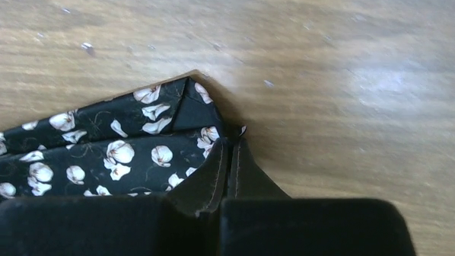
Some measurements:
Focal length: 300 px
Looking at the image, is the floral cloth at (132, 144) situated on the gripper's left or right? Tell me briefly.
Easy: left.
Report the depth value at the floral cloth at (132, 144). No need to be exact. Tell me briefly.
It's 6 inches away.
